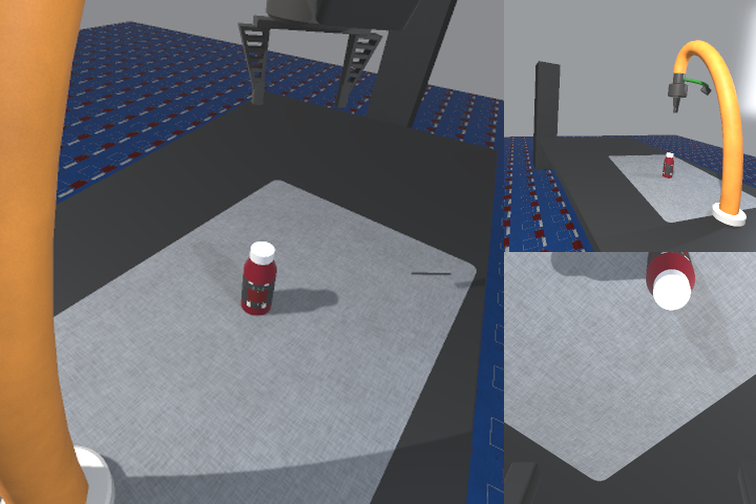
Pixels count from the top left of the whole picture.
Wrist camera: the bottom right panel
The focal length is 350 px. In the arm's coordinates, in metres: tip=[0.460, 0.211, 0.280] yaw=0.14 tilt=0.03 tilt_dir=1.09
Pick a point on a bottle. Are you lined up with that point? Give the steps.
Bottle: at (669, 273)
Where the gripper would land: (649, 282)
Error right in the image ≈ 0.017 m
Error up in the image ≈ 0.015 m
Image right, in the arm's axes = (cos(yaw), sin(yaw)) = (cos(0.14), sin(0.14)) = (0.990, 0.140)
Image up, in the arm's axes = (-sin(yaw), cos(yaw)) = (-0.140, 0.990)
Move = error right · image right + error up · image up = 0.017 · (0.990, 0.140) + 0.015 · (-0.140, 0.990) = (0.015, 0.017) m
New position = tip + move = (0.460, 0.211) + (0.015, 0.017) = (0.475, 0.228) m
Length of the move = √(0.015² + 0.017²) = 0.023 m
Lined up (within 0.02 m)? 0.023 ≥ 0.02, so no
